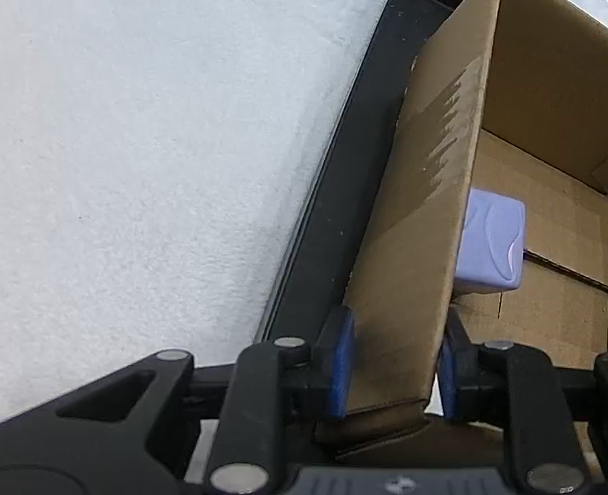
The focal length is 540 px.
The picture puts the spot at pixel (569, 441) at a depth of 6.5 centimetres.
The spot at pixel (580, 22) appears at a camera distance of 20.0 centimetres.
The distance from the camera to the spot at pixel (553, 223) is 26.5 centimetres.
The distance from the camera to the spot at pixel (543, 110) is 25.2 centimetres.
